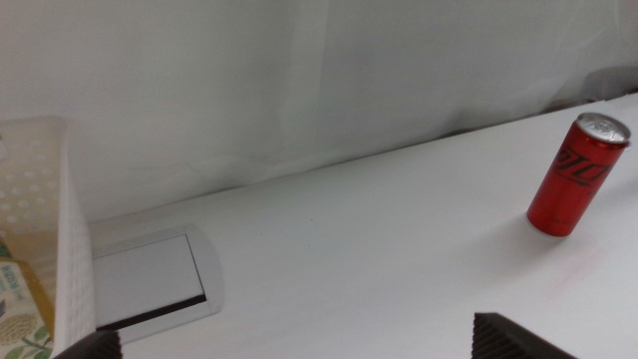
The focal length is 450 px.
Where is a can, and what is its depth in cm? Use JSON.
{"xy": [594, 145], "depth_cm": 44.2}
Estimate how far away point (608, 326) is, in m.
0.421
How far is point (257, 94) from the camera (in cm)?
47.4
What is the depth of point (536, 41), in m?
0.644
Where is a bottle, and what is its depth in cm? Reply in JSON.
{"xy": [27, 314], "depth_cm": 37.9}
